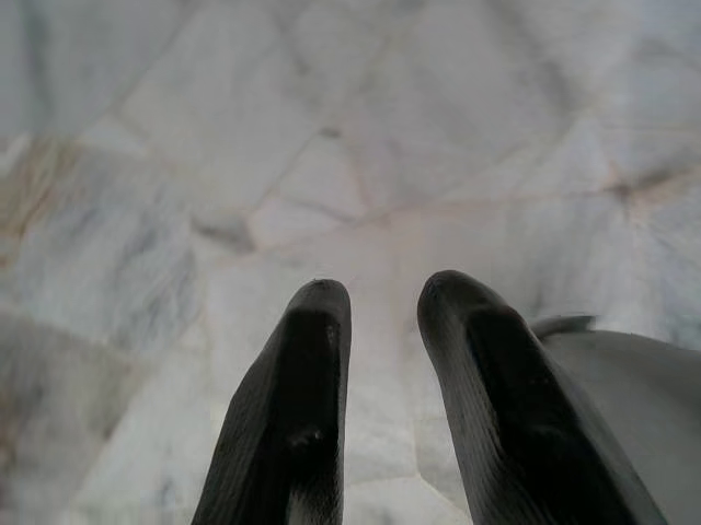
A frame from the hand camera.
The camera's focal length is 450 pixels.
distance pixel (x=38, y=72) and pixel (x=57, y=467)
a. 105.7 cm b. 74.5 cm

b

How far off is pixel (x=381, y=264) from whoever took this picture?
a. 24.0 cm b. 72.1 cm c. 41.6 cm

b

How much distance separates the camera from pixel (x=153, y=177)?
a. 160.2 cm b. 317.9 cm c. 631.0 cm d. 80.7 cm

d

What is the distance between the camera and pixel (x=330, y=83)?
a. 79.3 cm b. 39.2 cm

a

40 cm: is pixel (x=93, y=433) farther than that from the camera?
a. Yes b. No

a

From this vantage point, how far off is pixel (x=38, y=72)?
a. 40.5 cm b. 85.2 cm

b

